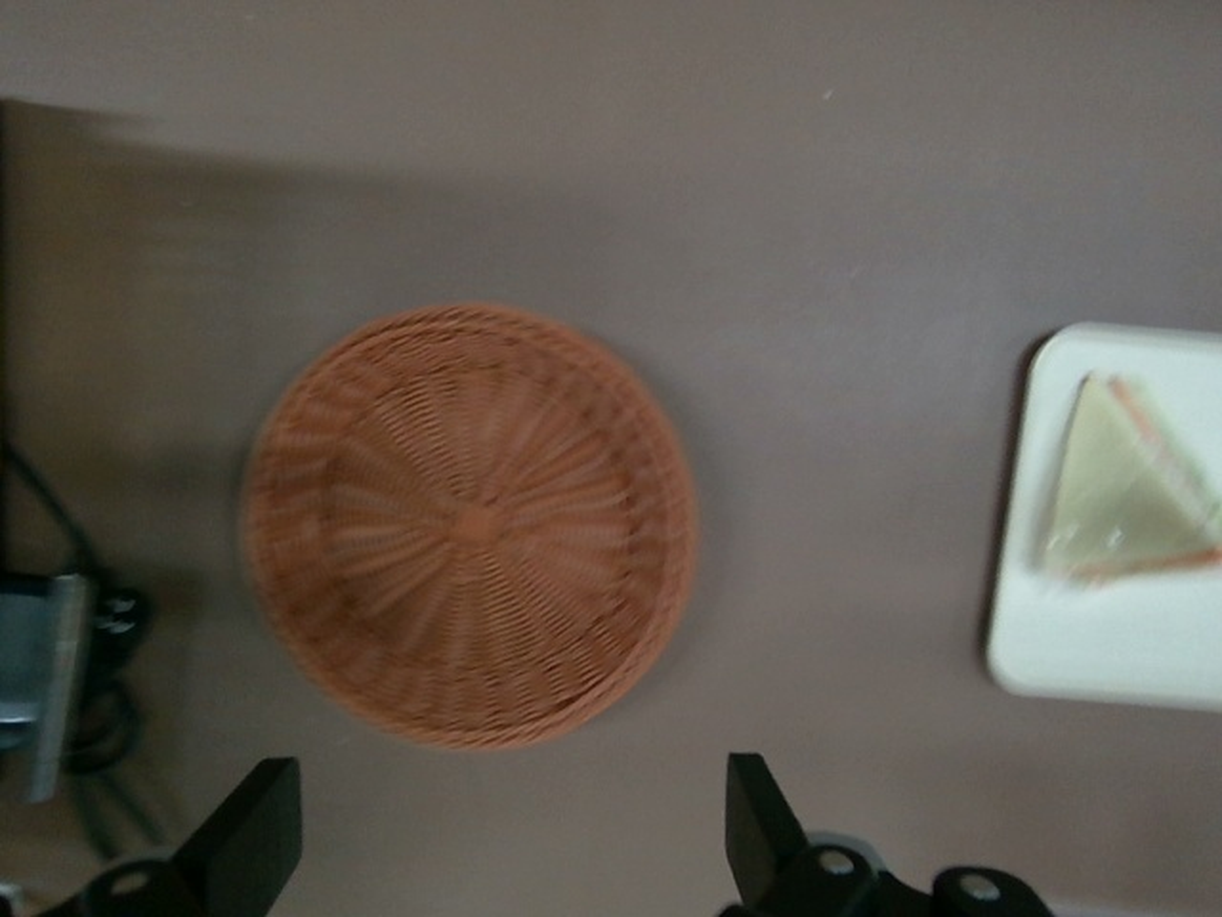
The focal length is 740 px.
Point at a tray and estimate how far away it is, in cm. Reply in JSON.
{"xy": [1108, 639], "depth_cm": 54.3}
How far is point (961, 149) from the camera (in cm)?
51.0
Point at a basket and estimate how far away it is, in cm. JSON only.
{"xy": [466, 526], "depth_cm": 51.1}
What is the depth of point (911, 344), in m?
0.522
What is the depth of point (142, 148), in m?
0.495
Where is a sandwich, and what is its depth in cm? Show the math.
Location: (1127, 488)
Opposite edges: (1130, 377), (1130, 575)
Span in pixels = 575 - 377 = 198 px
True span ≈ 14.5 cm
Depth = focal length * true span / span in pixels = 740 * 14.5 / 198 = 54.2 cm
